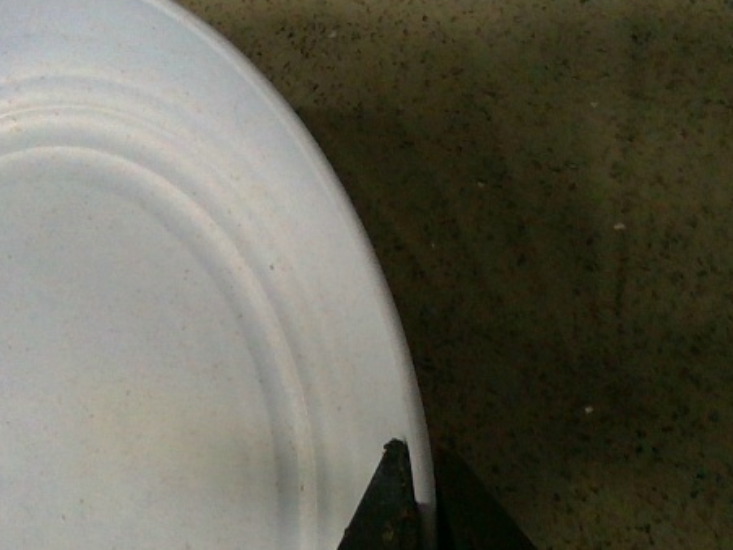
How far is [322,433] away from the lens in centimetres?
11.7

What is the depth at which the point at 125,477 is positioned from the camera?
0.422 feet

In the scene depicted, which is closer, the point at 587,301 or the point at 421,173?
the point at 587,301

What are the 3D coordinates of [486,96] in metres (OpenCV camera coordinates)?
(0.040, -0.059, 0.219)

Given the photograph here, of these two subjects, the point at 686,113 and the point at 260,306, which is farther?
the point at 686,113

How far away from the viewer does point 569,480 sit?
0.170 meters

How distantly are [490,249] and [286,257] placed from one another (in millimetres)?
95

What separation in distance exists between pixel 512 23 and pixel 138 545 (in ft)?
0.640

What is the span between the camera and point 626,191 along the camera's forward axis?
0.191m

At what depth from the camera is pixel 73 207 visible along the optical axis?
0.484 ft

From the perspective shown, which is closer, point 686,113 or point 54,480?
point 54,480

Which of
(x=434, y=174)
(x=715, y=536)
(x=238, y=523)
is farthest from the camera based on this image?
(x=434, y=174)

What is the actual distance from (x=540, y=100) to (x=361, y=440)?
143mm

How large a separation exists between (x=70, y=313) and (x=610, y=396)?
0.137m

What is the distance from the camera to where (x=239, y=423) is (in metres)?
0.124

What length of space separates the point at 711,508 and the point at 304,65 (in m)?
0.199

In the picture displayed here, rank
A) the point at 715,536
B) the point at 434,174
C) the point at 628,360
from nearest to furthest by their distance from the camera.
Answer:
1. the point at 715,536
2. the point at 628,360
3. the point at 434,174

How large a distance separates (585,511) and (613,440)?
2.0 cm

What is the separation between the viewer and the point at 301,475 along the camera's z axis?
118 millimetres

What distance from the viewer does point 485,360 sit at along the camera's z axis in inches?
7.42

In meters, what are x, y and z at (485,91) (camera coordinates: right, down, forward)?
(0.039, -0.060, 0.220)

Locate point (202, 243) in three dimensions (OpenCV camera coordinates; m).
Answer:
(-0.034, -0.006, 0.133)

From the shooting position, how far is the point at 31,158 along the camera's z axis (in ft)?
0.506
